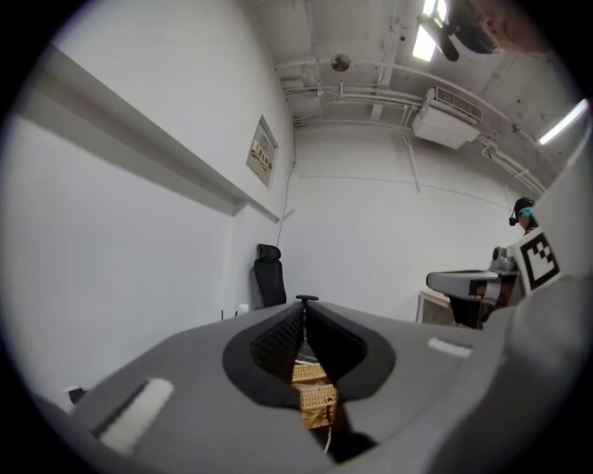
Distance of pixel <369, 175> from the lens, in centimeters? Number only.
157.5
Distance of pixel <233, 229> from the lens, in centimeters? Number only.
102.0
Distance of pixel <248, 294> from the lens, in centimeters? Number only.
112.3
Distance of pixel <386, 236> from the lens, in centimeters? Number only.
143.3
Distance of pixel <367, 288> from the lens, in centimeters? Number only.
139.5
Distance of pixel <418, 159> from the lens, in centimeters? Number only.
145.7
